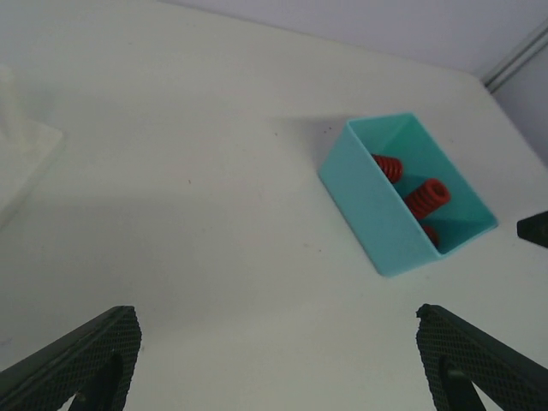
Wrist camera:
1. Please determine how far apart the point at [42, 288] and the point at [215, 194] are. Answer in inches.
5.5 inches.
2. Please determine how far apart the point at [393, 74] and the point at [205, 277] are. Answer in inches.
18.2 inches.
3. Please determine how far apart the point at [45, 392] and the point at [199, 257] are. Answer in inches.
7.7 inches.
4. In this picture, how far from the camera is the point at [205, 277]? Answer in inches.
9.8 inches.
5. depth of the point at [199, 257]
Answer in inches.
10.0 inches.
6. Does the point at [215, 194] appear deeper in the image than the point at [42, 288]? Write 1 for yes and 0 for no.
1
